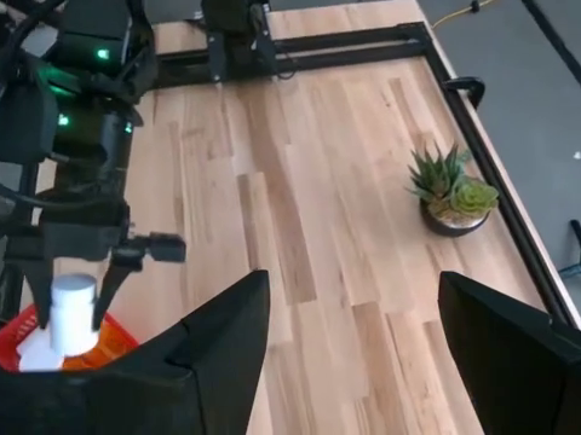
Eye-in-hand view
**Which of the spot at 504,202 and the spot at 245,384 is at the front, depth-wise?**
the spot at 245,384

**Which of the spot at 579,74 and the spot at 462,85 is at the front, depth-wise?**
the spot at 462,85

**Which of the spot at 256,162 and the spot at 540,104 is at the front, depth-wise?**
the spot at 256,162

**Let me know the depth of the spot at 231,239.**
606 millimeters

